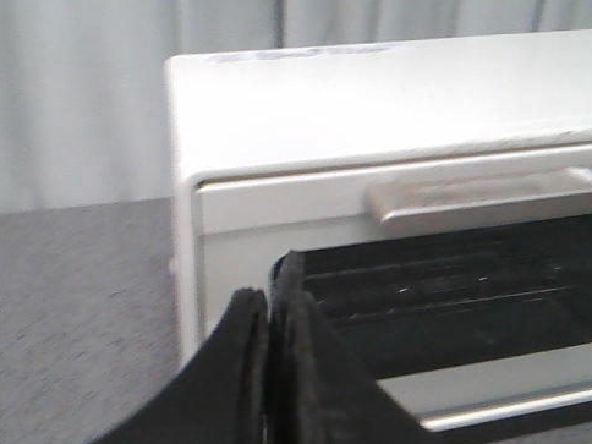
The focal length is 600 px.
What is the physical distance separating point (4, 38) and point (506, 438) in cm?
54.3

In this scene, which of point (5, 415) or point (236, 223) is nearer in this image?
point (236, 223)

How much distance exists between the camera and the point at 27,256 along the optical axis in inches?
22.44

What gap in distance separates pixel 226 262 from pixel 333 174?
0.212 feet

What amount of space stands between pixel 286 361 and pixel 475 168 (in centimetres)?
20.2

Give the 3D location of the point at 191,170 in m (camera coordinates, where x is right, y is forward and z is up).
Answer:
(-0.045, 0.254, 0.022)

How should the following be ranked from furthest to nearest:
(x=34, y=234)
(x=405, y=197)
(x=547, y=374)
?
(x=34, y=234) > (x=547, y=374) > (x=405, y=197)

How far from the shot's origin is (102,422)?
15.39 inches

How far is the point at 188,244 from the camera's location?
0.879 feet

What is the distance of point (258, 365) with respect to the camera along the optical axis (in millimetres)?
98

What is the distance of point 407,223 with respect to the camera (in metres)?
0.25

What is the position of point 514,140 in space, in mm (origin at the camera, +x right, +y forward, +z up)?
(100, 277, 38)

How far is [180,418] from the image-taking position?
7.1 centimetres

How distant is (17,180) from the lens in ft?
2.08

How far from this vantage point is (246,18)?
0.61m

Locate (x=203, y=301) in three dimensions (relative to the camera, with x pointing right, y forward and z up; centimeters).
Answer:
(-4.5, 29.0, -3.8)

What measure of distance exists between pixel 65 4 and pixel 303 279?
412 millimetres

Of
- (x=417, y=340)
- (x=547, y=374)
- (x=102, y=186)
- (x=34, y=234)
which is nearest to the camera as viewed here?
(x=417, y=340)

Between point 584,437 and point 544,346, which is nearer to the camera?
point 544,346

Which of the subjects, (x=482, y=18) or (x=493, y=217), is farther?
(x=482, y=18)

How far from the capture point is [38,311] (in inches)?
19.42

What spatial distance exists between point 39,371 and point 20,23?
0.33 meters

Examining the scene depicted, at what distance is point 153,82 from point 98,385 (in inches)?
12.81
